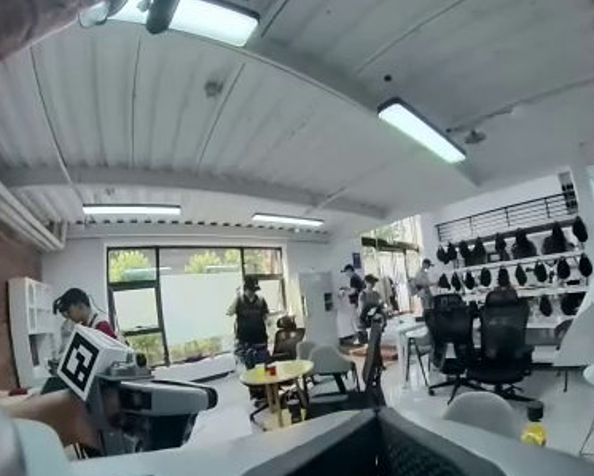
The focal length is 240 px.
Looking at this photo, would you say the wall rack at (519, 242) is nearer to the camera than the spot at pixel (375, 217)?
yes
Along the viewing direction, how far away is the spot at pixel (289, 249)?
542.0 centimetres
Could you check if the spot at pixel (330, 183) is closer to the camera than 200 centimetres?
no
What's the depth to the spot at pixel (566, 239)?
164.3 centimetres
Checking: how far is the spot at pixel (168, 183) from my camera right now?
292.5 centimetres
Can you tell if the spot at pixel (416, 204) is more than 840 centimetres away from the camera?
no
